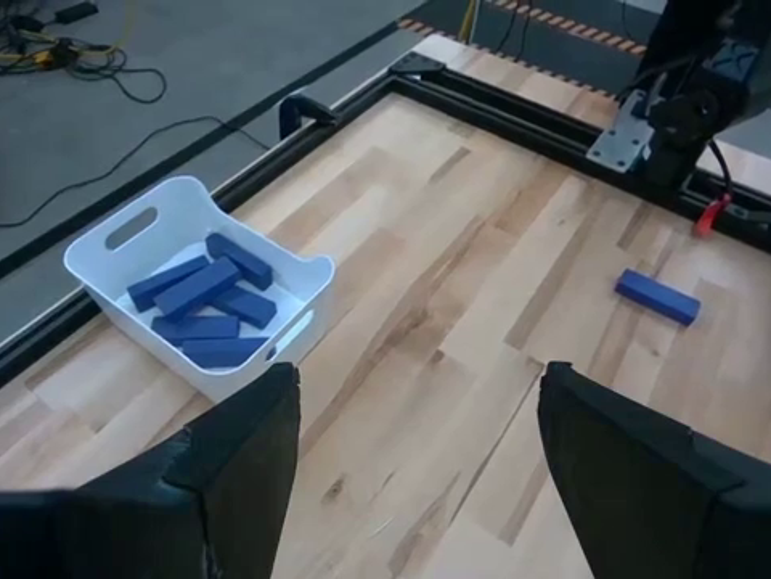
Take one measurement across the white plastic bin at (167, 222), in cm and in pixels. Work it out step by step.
Actual size ~ 20.8 cm
Edge pixels: (119, 211), (304, 355)
Size in pixels = sqrt((304 - 119)**2 + (355 - 211)**2) = 234 px
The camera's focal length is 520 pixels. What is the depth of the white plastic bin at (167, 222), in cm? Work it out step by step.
Depth = focal length * actual size / size in pixels = 520 * 20.8 / 234 = 46.2 cm
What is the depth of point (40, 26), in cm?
248.5
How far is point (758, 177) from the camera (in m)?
0.638
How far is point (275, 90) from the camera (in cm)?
226.5
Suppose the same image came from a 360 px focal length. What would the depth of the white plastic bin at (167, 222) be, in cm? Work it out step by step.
Depth = focal length * actual size / size in pixels = 360 * 20.8 / 234 = 32.0 cm
